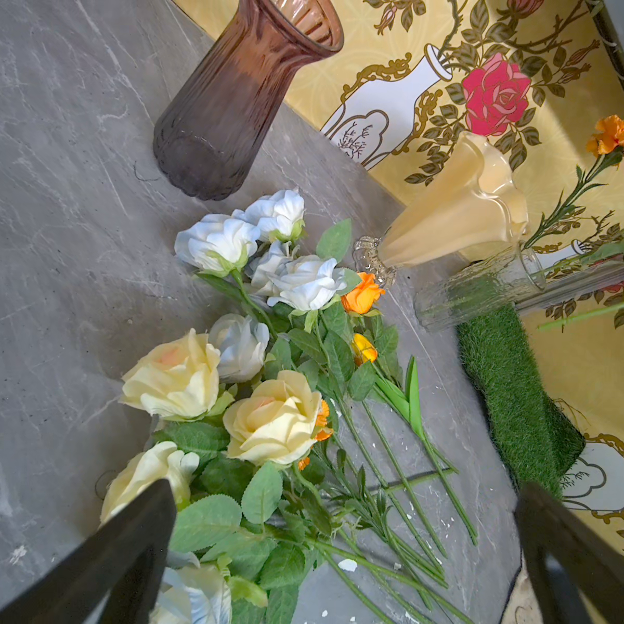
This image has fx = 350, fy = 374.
**Question:** On the screen, to get to the smoky purple-brown vase seen at (210, 131), which vertical direction does the soft cream bloom seen at (172, 382) need to take?
**Answer:** up

**Question:** On which side of the smoky purple-brown vase seen at (210, 131) do the gripper's jaws appear in the photo, left or right?
**Answer:** right

**Question:** to line up with the soft cream bloom seen at (172, 382), should the gripper go left or right?
**Answer:** left

